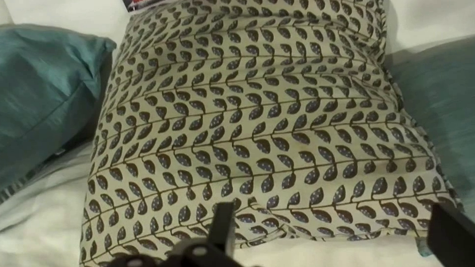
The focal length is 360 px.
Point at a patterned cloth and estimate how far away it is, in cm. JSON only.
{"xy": [254, 118], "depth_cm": 38.8}
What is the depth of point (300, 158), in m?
0.364
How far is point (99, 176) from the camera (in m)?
0.410
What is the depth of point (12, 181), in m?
0.529
